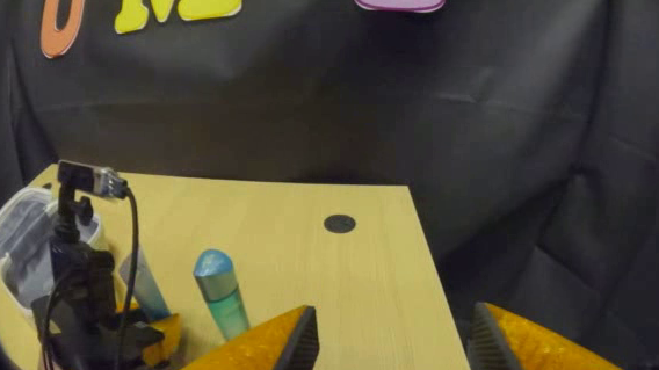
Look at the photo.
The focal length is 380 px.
Prompt: From this vantage point, how far off is the point at column 221, row 99? A rough figure will do.
Response: 68 centimetres

Prompt: i need the depth for the point at column 559, row 218
A rough figure will do.
Response: 76 centimetres

Prompt: How far does the point at column 499, row 159 lie from the point of view of this shot? A rough figure will do.
Response: 69 centimetres

Prompt: Is the point at column 418, row 149 less than 42 centimetres from the camera? Return a boolean.
Response: False

